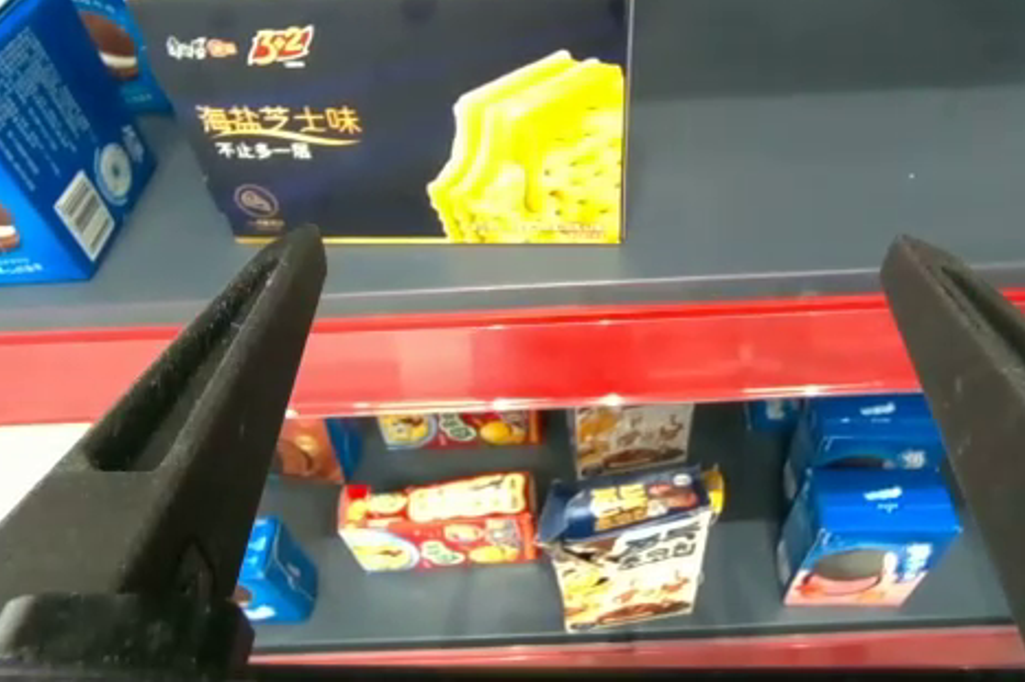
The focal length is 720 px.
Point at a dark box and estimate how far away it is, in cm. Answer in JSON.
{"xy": [398, 80], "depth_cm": 23.6}
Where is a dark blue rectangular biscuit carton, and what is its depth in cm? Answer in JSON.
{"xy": [870, 529], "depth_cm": 49.7}
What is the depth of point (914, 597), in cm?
58.3
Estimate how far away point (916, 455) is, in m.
0.545
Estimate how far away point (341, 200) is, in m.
0.274
